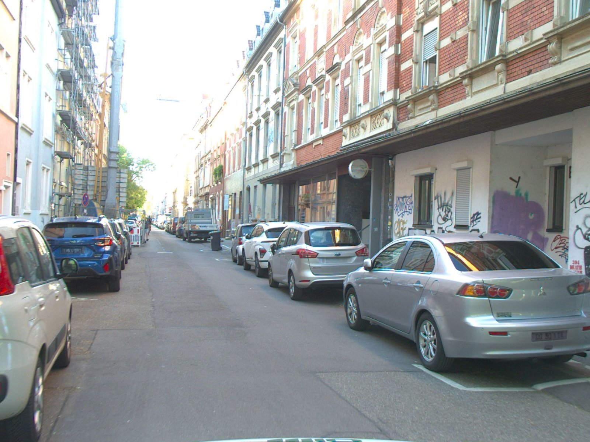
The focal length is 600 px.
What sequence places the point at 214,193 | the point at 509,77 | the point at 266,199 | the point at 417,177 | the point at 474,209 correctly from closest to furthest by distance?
1. the point at 509,77
2. the point at 474,209
3. the point at 417,177
4. the point at 266,199
5. the point at 214,193

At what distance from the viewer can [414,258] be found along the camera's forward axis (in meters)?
7.59

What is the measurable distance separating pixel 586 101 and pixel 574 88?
1.00 meters

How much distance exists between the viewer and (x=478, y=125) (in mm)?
12173

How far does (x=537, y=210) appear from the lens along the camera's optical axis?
1270 centimetres

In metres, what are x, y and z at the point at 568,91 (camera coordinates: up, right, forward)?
(1.85, 4.08, 8.96)

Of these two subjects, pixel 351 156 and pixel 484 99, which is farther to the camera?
pixel 351 156

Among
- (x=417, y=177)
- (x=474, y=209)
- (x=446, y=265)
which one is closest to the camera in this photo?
(x=446, y=265)

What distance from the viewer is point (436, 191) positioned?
1494 centimetres

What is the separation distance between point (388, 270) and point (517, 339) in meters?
2.49

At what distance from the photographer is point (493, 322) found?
19.8 ft

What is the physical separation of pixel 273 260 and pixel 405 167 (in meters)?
4.72

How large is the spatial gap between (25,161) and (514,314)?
76.3ft

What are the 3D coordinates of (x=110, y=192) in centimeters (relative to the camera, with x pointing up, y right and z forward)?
(159, -1082, 3473)

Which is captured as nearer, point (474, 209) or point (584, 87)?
point (584, 87)

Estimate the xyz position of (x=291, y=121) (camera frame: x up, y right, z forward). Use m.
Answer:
(4.88, -0.19, 30.63)

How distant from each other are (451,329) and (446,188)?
28.2 feet

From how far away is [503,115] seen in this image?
1083cm

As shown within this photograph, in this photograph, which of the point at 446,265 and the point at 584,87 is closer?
the point at 446,265

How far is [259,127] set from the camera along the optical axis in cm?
3906

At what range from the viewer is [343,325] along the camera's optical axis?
378 inches

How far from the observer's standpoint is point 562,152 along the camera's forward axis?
12.3 metres

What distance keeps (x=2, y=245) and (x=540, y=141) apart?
10926mm
